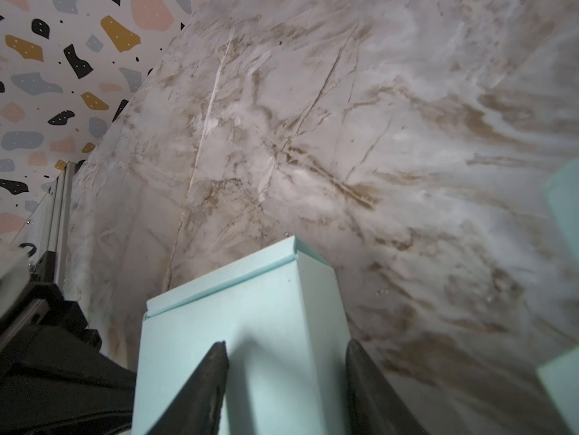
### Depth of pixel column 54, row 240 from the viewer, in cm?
37.3 centimeters

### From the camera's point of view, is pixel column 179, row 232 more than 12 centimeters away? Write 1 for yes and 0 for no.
1

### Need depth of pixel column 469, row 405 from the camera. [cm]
9.0 centimeters

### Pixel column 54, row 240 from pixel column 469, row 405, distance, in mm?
516 millimeters

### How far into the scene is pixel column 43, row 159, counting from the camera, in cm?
46.4 centimeters

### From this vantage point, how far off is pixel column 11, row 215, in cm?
49.8 centimeters

